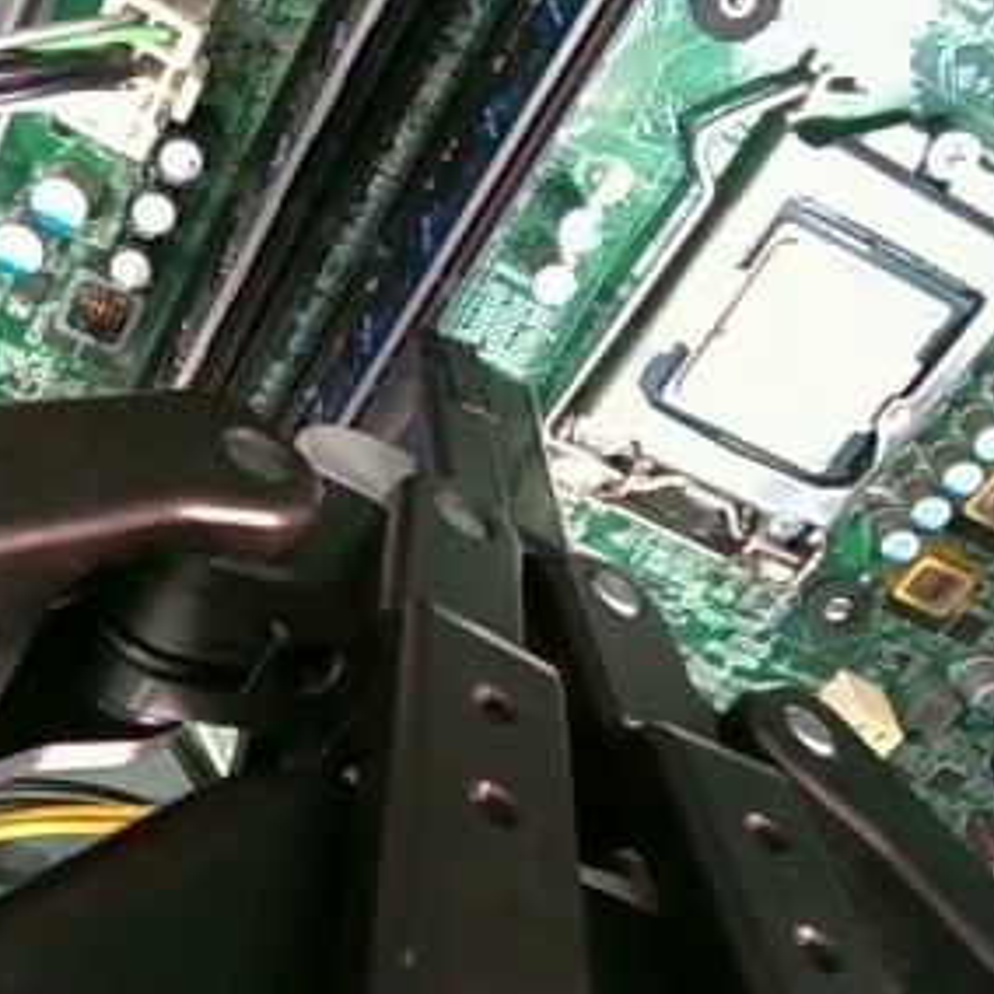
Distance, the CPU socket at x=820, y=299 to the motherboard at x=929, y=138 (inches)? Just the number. 1.0
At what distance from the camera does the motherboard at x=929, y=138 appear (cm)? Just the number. 19.1
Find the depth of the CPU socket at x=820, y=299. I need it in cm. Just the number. 20.2
